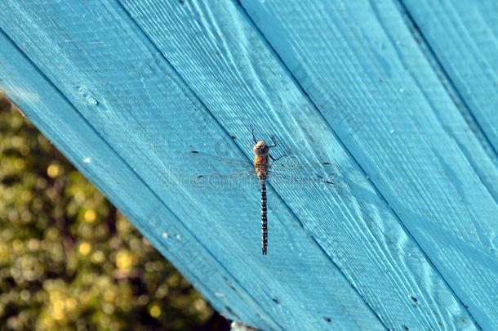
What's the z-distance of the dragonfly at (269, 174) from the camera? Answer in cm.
About 34.3 centimetres

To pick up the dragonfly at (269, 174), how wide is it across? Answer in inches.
About 3.5 inches

